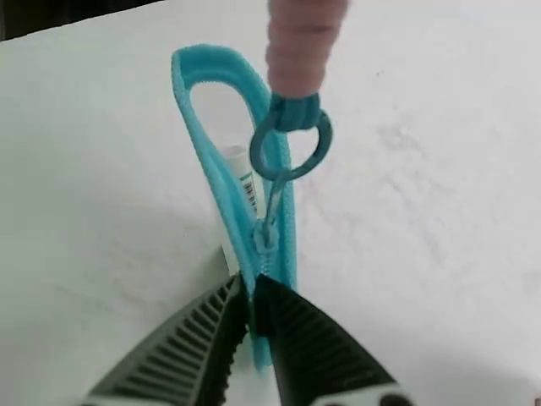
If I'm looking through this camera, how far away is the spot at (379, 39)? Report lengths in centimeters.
38.4
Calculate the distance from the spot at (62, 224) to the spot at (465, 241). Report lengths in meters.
0.346
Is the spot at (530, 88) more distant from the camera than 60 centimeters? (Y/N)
N
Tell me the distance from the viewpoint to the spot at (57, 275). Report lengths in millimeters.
323
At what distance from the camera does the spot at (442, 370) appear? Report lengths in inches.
11.5
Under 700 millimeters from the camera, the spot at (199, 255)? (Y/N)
Y
